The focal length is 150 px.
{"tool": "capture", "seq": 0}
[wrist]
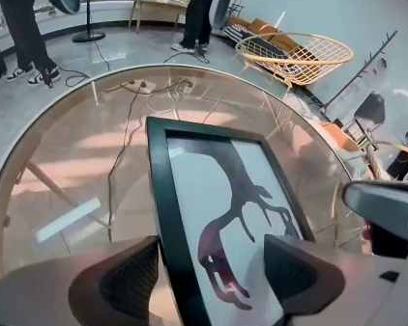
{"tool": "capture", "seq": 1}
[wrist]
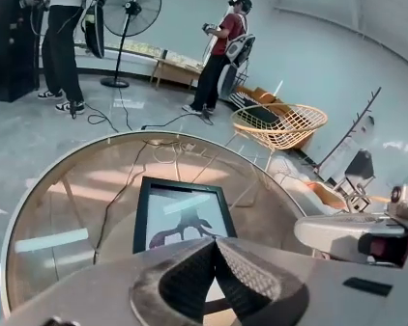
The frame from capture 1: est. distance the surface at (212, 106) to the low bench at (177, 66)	89.3 centimetres
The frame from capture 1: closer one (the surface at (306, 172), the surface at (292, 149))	the surface at (306, 172)
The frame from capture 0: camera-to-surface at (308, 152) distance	33.0 centimetres
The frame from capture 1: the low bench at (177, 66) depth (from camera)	207.1 centimetres
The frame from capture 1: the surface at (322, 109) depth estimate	218.8 centimetres
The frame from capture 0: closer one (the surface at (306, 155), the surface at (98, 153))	the surface at (306, 155)
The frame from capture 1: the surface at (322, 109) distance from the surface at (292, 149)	98.4 centimetres
